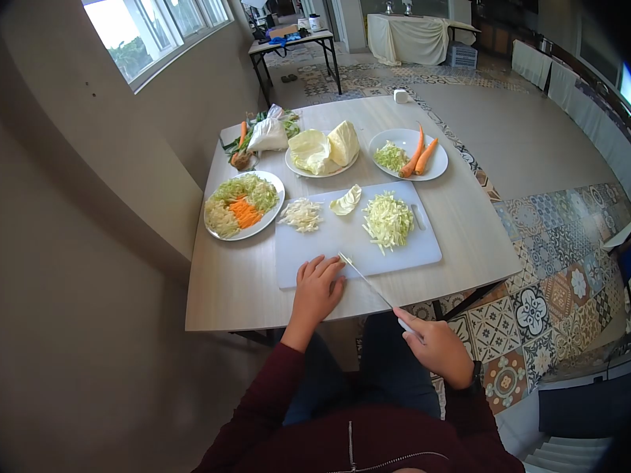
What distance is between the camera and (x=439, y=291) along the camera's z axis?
0.433 meters

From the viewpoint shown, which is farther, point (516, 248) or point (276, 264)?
point (516, 248)

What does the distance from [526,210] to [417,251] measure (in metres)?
1.542

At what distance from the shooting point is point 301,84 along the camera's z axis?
2627 mm

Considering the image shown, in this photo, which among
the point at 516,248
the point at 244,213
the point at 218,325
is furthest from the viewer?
the point at 516,248

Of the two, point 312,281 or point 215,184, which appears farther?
point 215,184

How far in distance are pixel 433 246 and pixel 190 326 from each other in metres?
0.558

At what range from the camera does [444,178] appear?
1.881ft

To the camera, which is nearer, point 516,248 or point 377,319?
point 377,319

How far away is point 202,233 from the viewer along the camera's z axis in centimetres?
59.6

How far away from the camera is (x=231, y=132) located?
839 mm

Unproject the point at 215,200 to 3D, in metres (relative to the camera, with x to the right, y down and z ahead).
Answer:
(-0.256, -0.094, 0.585)

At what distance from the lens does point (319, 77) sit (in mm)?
2714

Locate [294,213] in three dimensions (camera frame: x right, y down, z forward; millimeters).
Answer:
(-49, -53, 558)

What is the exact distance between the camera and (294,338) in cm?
39.8

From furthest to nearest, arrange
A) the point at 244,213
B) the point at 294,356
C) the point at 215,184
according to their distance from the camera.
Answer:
the point at 215,184 → the point at 244,213 → the point at 294,356

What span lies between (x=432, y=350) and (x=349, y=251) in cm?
26.8

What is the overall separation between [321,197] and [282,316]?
0.298 metres

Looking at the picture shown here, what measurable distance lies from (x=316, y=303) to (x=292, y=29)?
246.6 centimetres

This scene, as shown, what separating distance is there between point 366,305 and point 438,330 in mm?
169

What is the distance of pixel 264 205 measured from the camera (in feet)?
1.923

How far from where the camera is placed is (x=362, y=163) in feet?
2.116

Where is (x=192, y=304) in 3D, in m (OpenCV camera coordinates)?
(-0.281, 0.157, 0.494)
